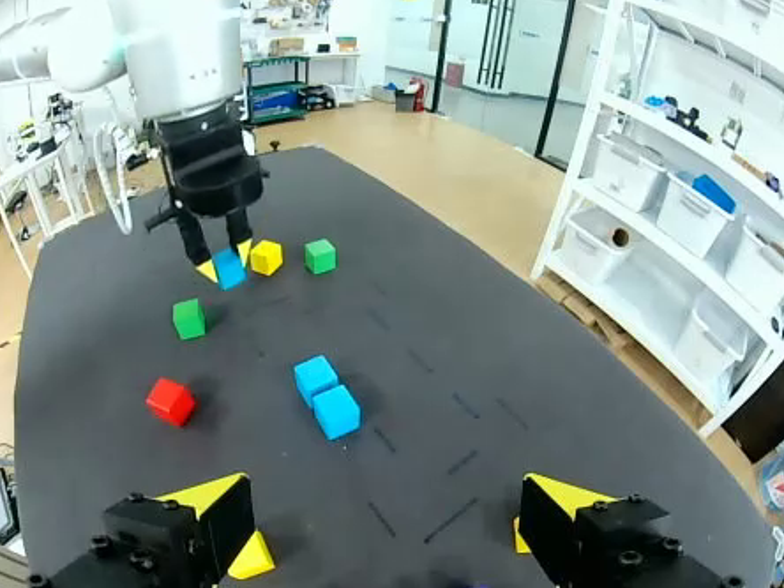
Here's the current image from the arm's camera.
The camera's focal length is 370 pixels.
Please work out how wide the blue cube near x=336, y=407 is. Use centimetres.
About 3.5 centimetres, judging by the image.
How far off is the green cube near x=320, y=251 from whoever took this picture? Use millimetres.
Estimated at 444 millimetres.
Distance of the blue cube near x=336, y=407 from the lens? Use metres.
Depth: 0.302 metres.
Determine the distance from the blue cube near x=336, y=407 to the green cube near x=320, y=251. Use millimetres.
The distance is about 225 millimetres.
